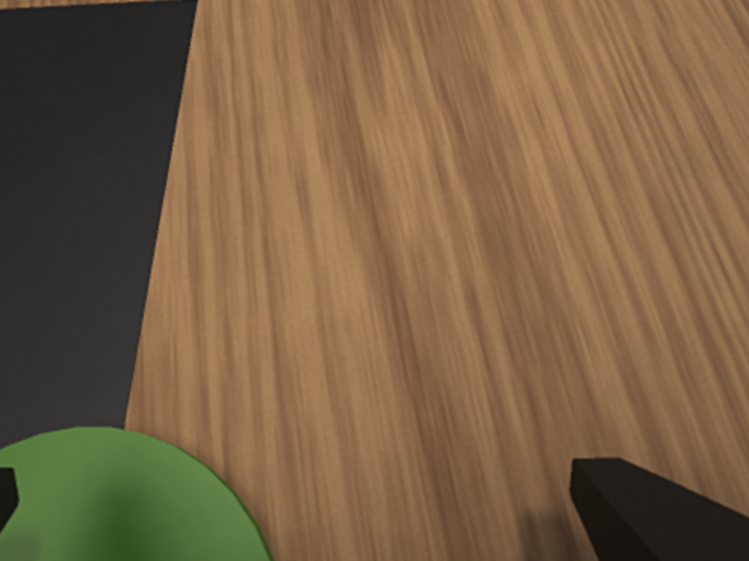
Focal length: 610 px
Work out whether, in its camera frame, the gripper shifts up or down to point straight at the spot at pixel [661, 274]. Shift up, then it points at the spot at pixel [661, 274].
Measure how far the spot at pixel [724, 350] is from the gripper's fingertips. It measures 0.094 meters.
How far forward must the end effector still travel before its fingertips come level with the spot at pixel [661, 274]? About 0.040 meters along the axis.
